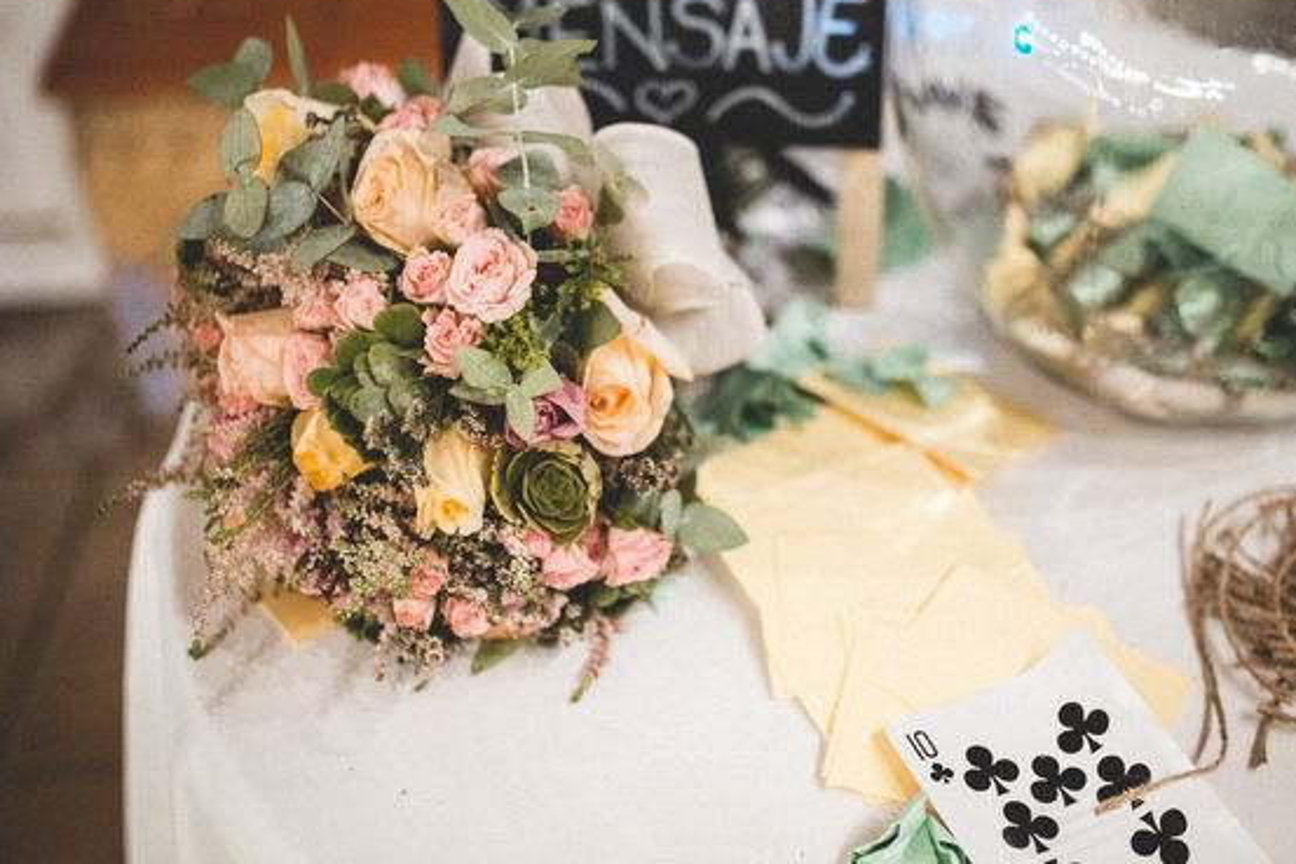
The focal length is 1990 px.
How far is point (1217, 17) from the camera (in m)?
0.904
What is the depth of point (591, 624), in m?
0.879
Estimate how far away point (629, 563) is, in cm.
86.2
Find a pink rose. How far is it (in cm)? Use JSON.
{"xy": [490, 275], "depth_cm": 81.3}
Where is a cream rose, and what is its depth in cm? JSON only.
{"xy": [406, 188], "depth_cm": 82.6}
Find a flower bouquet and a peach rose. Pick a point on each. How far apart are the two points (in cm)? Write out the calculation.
Flower bouquet: pixel (448, 350), depth ≈ 81.3 cm
Peach rose: pixel (629, 385), depth ≈ 83.0 cm
Difference across the image ≈ 7.4 cm
Depth difference = 83.0 - 81.3 = 1.7 cm
Distance = √(difference across the image² + depth difference²) = √(7.4² + 1.7²) = 7.6 cm
